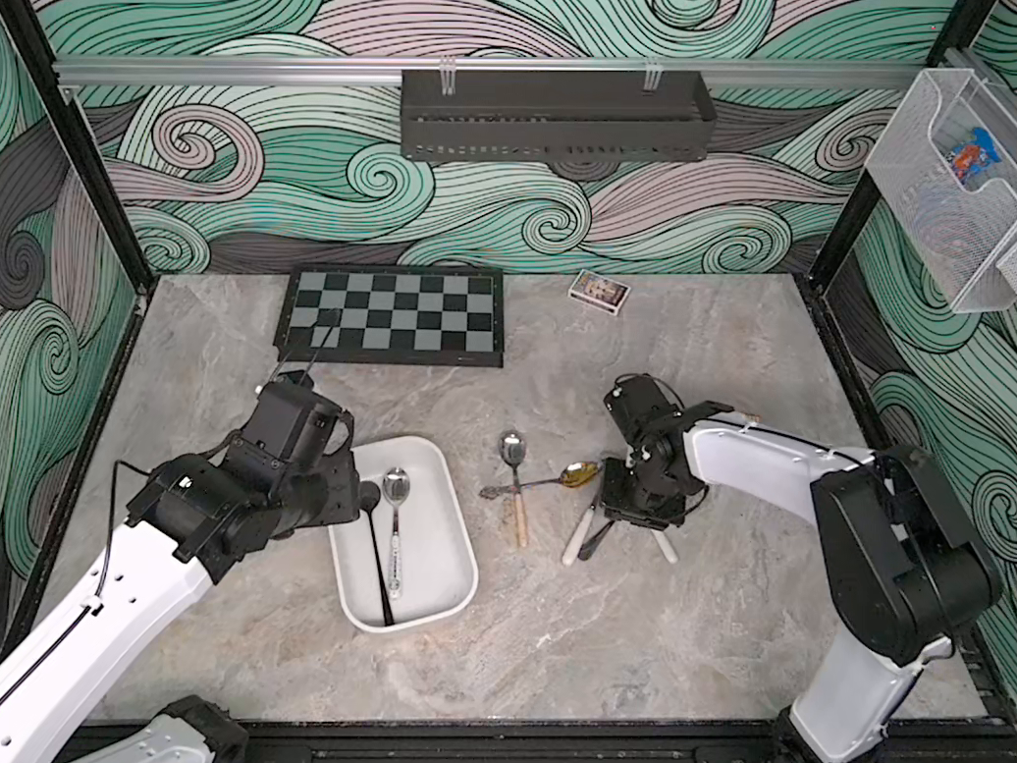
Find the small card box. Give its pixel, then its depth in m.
(608, 295), 1.199 m
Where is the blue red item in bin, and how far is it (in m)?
(971, 160), 0.851 m
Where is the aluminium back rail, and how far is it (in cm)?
(492, 66), 95.4 cm
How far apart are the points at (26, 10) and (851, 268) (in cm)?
128.0
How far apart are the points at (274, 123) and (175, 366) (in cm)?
40.7
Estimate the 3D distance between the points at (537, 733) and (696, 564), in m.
0.286
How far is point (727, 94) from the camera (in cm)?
102.5
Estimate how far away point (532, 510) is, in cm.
95.8
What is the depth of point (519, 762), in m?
0.765
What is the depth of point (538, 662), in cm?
83.6
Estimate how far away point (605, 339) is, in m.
1.159
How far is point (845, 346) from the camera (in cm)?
120.8
